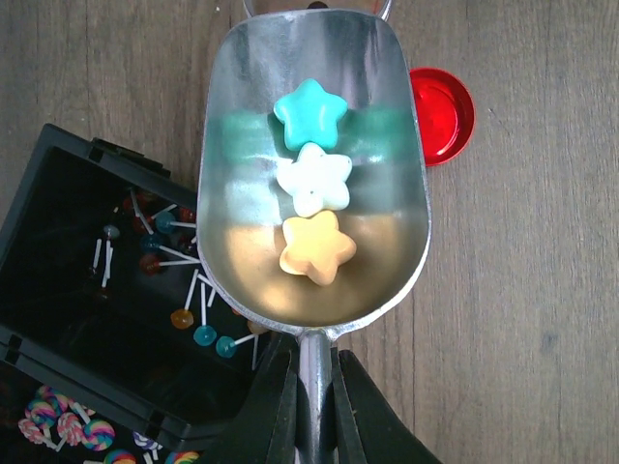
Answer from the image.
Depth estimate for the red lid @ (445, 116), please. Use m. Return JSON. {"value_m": 0.257}
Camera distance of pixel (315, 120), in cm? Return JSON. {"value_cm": 11.9}
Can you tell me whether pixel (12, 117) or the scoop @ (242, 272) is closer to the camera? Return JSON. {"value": "scoop @ (242, 272)"}
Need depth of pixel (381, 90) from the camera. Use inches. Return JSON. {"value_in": 4.6}
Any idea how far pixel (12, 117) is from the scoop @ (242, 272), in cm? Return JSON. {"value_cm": 29.5}
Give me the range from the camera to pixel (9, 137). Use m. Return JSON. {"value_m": 0.289}
